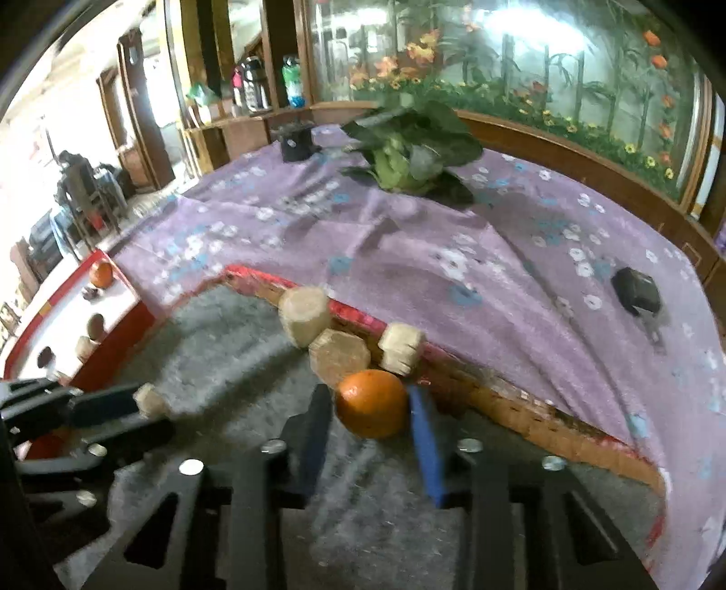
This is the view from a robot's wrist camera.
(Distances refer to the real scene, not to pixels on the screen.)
I'd like to know the distance between pixel <352, 477> and pixel <301, 332>.
Answer:
About 7.7 cm
How far off is pixel <174, 402> from whoever took this picture?
Answer:
About 14.2 cm
At which pixel can you see an orange, and how far away, in cm?
Answer:
<372, 402>, 11.2 cm
